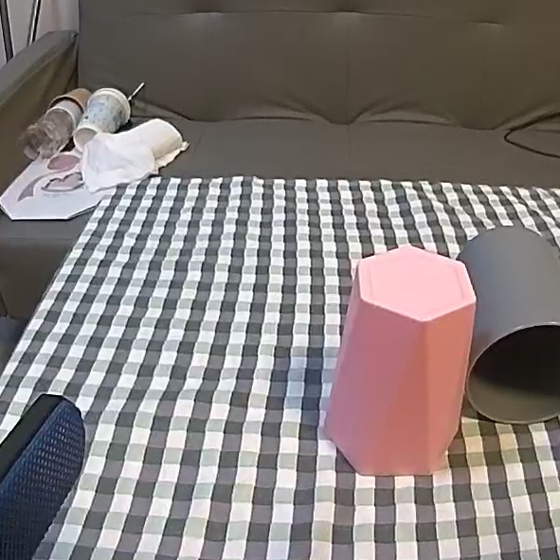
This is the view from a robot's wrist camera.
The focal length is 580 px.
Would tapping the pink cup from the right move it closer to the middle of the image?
yes
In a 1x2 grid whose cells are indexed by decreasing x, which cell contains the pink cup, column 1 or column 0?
column 0
